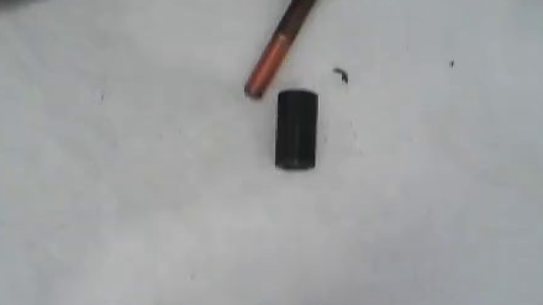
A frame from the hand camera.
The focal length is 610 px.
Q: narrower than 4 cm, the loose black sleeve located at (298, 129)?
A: Yes
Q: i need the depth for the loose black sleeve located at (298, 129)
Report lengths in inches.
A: 9.9 in
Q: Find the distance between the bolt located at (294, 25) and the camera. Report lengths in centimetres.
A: 25.9 cm
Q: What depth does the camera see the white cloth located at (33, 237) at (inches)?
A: 9.3 in
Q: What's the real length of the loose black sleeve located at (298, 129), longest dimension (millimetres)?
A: 33 mm
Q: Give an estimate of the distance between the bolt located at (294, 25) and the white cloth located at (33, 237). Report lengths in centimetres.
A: 13.8 cm
